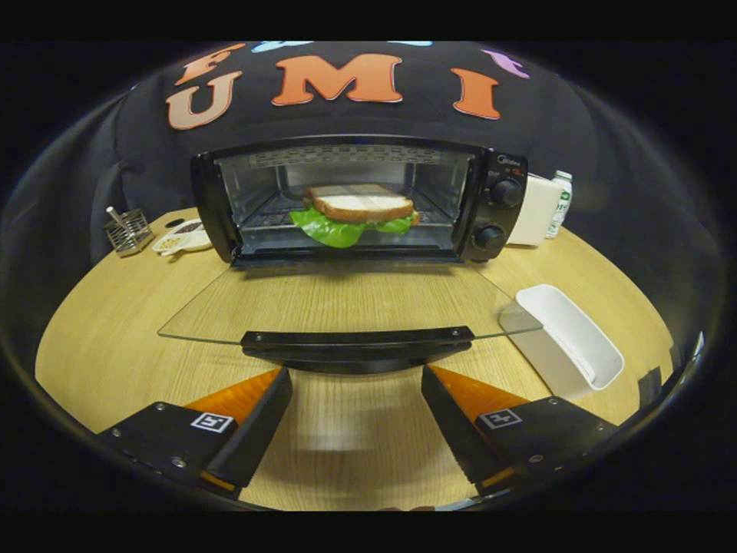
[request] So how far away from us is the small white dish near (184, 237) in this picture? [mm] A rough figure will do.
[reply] 407
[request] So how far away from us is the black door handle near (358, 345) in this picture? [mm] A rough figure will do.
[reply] 169
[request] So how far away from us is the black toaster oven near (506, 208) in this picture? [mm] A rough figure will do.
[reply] 258
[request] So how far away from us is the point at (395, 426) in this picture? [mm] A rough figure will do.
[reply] 155
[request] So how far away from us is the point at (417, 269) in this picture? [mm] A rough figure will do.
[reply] 332
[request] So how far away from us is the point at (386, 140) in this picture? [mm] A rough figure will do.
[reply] 214
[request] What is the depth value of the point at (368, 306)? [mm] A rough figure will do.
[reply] 265
